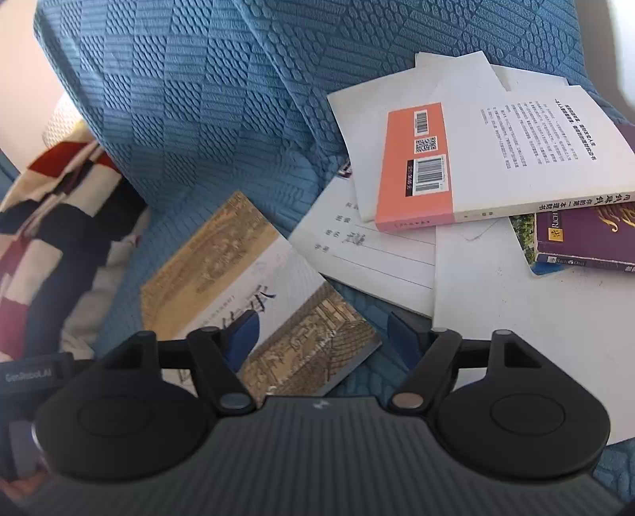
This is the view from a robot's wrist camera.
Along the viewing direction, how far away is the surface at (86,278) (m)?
0.353 m.
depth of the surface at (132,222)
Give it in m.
0.463 m.
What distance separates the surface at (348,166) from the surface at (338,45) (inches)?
5.1 in.
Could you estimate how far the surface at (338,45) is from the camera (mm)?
245 mm.
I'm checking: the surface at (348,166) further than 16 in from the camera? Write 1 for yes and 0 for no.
0
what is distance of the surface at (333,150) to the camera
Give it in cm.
31.5 cm.
